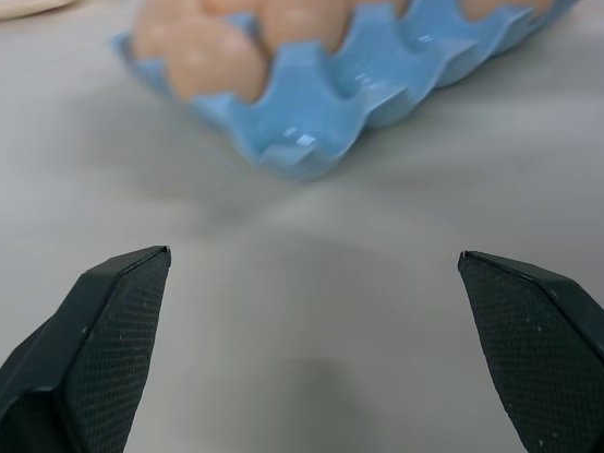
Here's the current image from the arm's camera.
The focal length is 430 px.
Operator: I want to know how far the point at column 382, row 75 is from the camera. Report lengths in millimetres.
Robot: about 195 millimeters
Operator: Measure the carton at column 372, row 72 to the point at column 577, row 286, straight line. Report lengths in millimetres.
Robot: about 146 millimeters
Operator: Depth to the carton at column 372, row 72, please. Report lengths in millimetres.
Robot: about 196 millimeters
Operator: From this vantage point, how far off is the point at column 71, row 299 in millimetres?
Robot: about 67 millimeters
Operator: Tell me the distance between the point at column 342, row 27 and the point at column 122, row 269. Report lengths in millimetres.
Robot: about 162 millimeters
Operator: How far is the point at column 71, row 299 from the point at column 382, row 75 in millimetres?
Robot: about 167 millimeters
